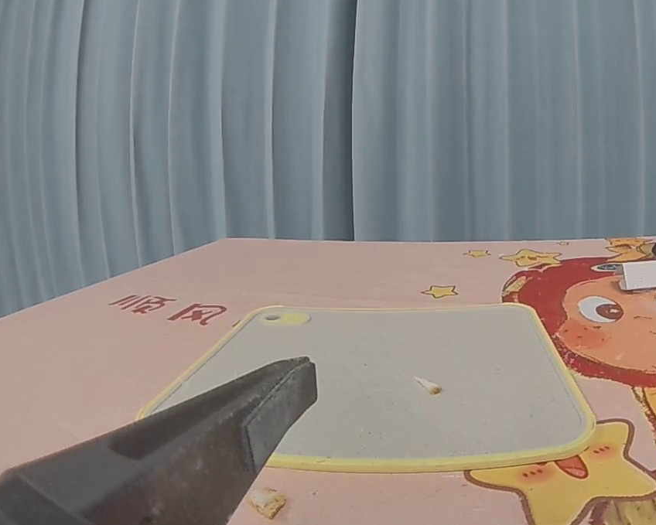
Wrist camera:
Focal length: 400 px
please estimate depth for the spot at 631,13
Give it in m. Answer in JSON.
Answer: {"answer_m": 0.735}
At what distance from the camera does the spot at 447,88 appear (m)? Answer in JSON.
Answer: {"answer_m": 1.016}
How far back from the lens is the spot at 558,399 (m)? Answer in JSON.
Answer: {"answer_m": 0.208}
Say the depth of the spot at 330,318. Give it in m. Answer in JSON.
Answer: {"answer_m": 0.378}
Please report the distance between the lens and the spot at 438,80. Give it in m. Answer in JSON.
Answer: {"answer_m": 1.005}
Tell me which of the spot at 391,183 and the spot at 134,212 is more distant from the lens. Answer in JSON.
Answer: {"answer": "spot at 134,212"}
